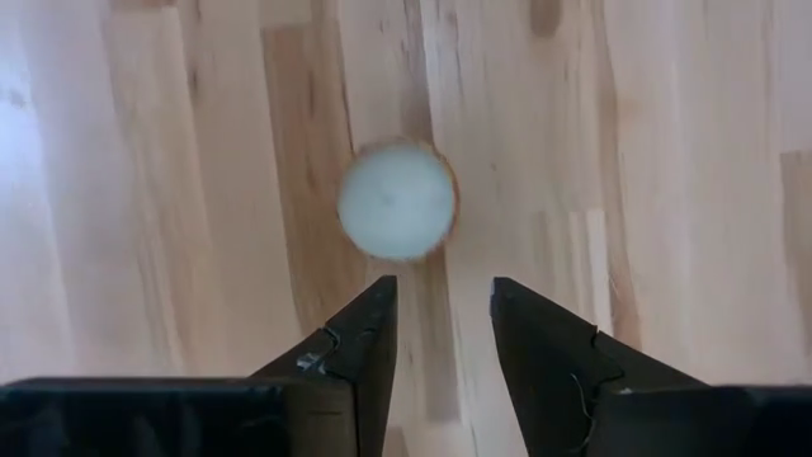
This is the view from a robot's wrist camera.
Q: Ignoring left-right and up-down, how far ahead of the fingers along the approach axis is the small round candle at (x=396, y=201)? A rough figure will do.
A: Roughly 9 centimeters.
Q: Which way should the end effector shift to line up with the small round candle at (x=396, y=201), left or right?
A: Left, I think.
